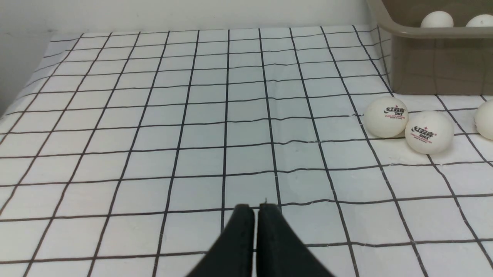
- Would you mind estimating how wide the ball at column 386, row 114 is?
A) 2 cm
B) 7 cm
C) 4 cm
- C)
